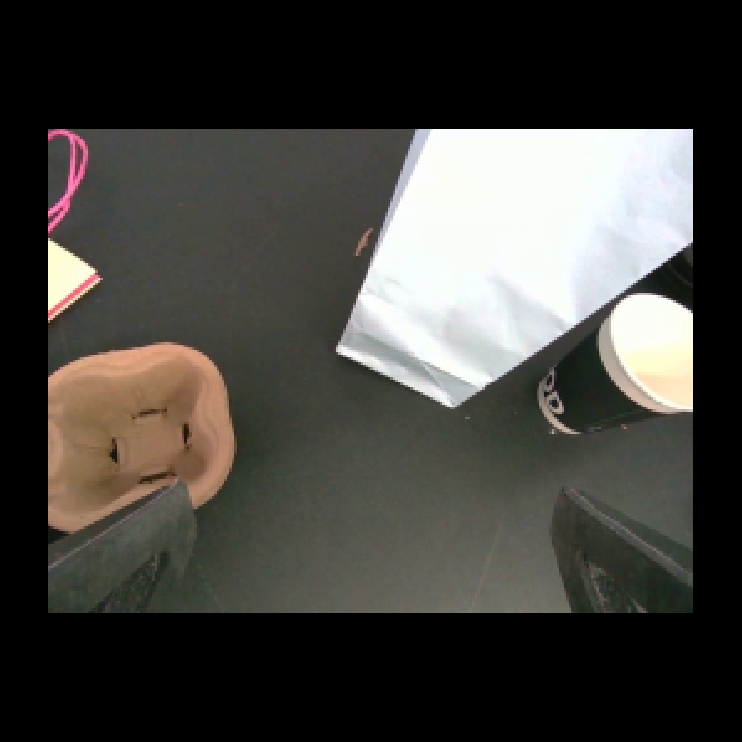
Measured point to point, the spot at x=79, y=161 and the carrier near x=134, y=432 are 27.7 cm apart.
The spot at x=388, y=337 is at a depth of 27.9 cm.
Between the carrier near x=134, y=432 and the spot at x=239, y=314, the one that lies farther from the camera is the spot at x=239, y=314.
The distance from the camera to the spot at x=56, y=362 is 28.6 cm.
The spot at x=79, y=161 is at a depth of 36.0 cm.
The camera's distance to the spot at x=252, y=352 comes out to 31.9 cm.
